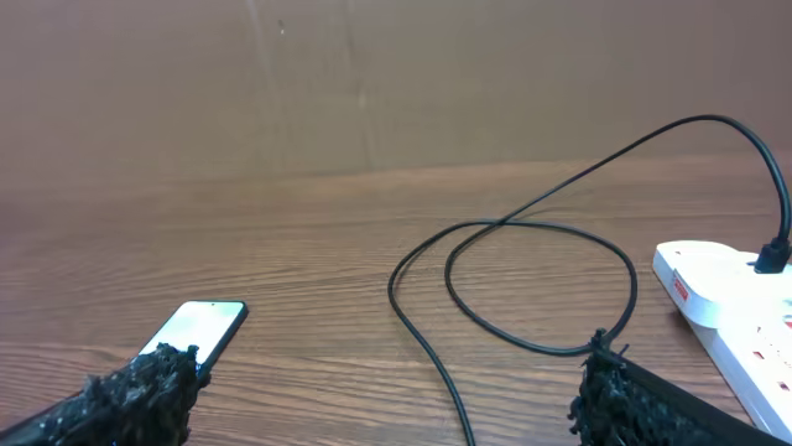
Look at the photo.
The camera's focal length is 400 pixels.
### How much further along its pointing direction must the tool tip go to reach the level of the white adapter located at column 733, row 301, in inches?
5.6 in

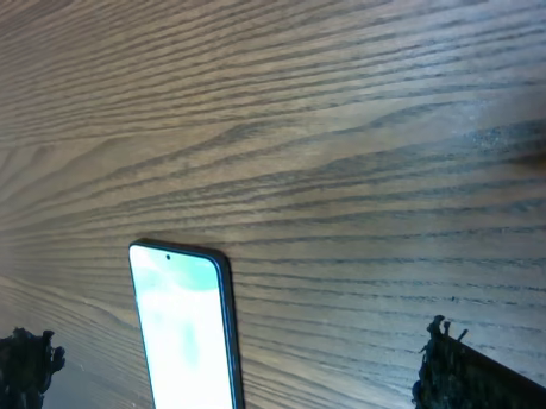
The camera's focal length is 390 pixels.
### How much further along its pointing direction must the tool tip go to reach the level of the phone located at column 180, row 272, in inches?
4.5 in

